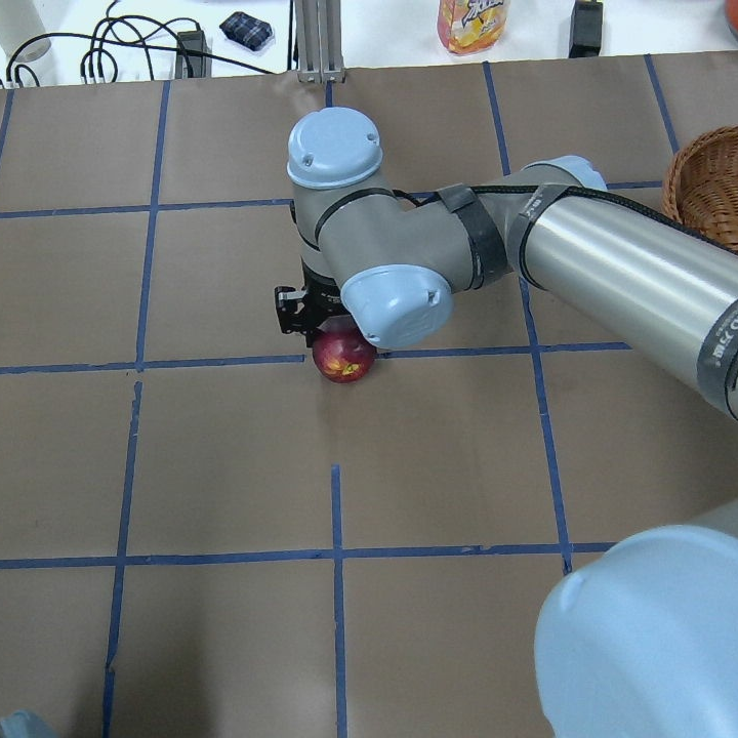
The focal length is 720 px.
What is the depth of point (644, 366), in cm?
85.9
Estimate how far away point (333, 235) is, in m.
0.561
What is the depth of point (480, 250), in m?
0.546
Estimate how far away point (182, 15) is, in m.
1.257
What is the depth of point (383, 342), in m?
0.556
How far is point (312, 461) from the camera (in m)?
0.832
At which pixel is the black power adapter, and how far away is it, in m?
(585, 39), 1.154 m
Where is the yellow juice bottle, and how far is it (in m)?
(464, 27), 1.146 m
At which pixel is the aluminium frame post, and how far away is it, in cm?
(320, 55), 102.6 cm
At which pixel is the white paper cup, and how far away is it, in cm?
(14, 23), 116.7 cm
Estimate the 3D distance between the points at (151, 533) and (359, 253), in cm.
43.5
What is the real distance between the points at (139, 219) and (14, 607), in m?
0.516
